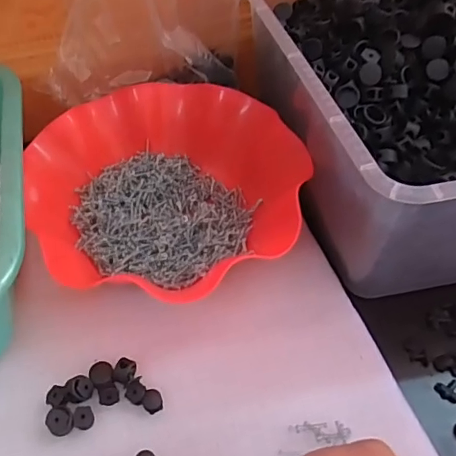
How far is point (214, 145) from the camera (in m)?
0.372
